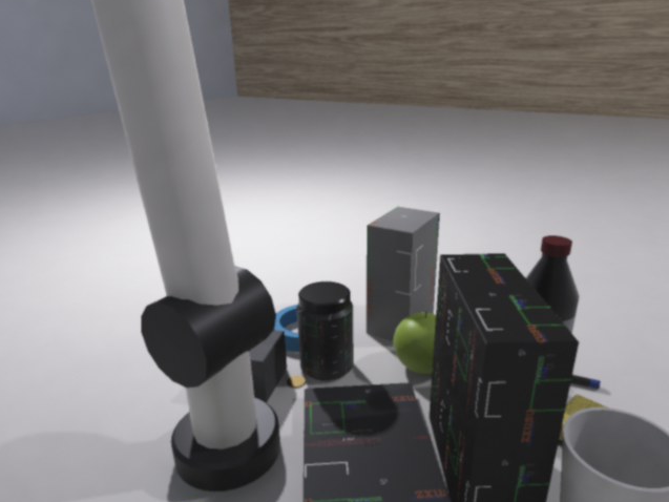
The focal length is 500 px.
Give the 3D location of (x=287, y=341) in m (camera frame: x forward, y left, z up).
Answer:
(0.687, 0.065, -0.126)

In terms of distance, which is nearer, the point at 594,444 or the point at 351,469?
the point at 594,444

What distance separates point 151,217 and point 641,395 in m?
0.58

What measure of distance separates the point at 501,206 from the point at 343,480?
3.260 ft

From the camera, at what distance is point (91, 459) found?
514mm

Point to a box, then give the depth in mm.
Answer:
(497,396), 349 mm

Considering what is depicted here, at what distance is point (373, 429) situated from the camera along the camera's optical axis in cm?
52.2

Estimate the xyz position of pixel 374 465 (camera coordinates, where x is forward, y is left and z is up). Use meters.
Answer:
(0.475, -0.039, -0.209)

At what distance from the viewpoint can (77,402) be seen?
1.968 feet

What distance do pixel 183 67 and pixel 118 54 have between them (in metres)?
0.04

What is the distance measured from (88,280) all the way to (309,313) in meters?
0.53

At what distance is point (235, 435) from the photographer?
18.66 inches

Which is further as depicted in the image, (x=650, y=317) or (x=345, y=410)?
(x=650, y=317)

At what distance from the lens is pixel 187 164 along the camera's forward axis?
38.6 cm

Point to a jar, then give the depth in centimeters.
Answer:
(326, 330), 59.0 centimeters

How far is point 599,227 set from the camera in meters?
1.13

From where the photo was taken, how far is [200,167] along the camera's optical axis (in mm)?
394

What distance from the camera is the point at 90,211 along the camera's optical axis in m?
1.32

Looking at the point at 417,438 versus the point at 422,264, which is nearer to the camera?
the point at 417,438
